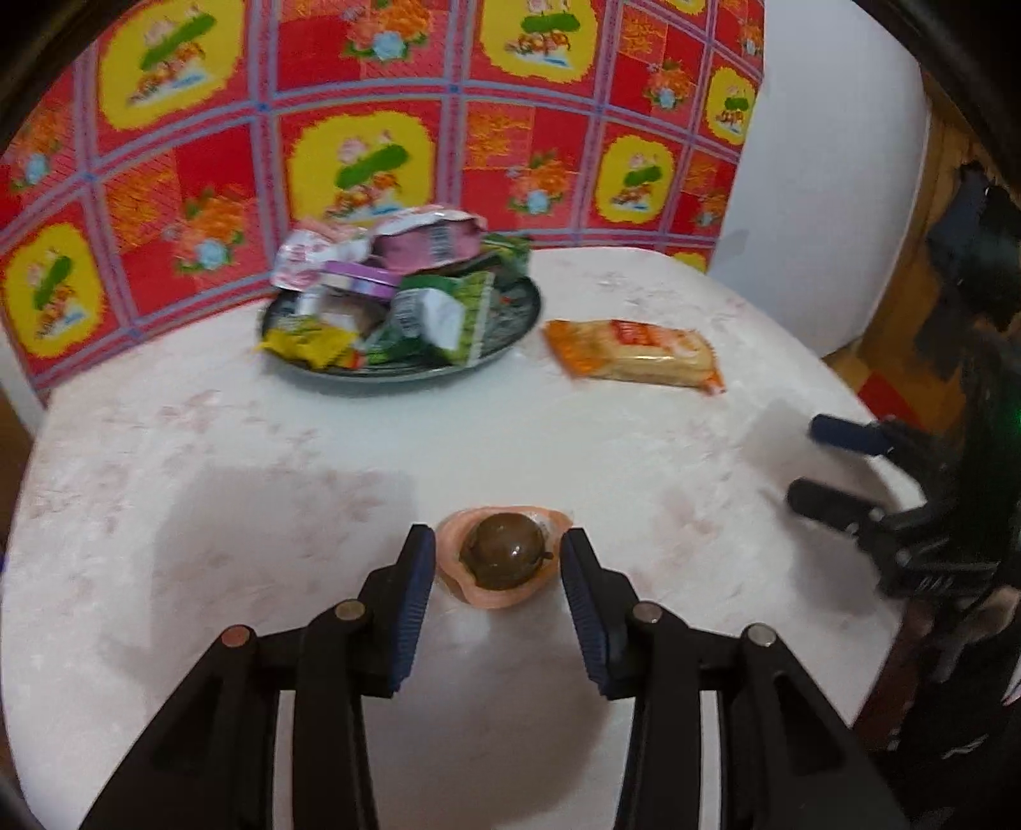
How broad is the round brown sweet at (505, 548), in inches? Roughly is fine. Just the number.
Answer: 1
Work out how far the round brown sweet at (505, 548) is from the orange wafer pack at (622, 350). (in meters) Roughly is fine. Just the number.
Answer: 0.13
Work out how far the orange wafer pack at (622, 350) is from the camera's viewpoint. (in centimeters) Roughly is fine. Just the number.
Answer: 19
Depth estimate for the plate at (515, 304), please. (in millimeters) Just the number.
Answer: 227
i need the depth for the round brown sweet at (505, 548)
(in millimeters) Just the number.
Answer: 118
